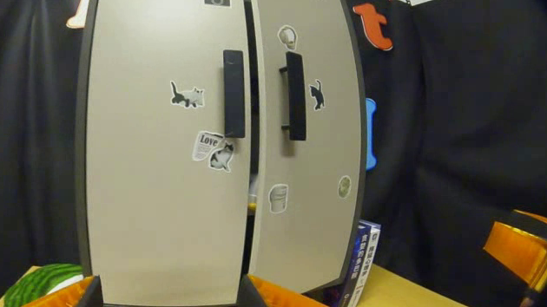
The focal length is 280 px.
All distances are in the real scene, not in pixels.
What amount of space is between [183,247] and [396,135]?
3.426 ft

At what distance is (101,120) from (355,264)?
57.5 centimetres

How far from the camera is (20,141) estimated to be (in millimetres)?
653

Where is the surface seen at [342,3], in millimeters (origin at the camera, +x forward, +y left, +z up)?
(540, -193, 373)

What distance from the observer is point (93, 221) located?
0.969 feet

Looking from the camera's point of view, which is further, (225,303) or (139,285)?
(225,303)

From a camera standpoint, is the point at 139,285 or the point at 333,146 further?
the point at 333,146

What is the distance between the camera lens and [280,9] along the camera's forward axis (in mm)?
417

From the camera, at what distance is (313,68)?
464 millimetres

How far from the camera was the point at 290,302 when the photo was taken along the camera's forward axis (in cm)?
11.6

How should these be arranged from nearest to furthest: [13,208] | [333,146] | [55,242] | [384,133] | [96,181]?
1. [96,181]
2. [333,146]
3. [13,208]
4. [55,242]
5. [384,133]

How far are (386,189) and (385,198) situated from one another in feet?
0.139

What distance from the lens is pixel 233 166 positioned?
37.8 cm

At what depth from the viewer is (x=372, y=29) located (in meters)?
1.086

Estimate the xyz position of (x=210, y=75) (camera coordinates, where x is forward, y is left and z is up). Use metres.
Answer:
(0.355, 0.080, 0.120)

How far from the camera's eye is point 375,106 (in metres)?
1.086

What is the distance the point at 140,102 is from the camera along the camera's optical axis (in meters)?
0.316

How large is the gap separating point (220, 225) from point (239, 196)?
0.175ft

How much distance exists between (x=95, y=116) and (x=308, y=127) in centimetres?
32.0

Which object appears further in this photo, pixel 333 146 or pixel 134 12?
pixel 333 146

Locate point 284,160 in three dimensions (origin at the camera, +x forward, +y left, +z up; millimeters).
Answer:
(417, -17, -11)

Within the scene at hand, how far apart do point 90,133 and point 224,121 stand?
0.179m

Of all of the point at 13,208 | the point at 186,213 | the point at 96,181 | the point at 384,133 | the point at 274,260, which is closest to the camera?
the point at 96,181
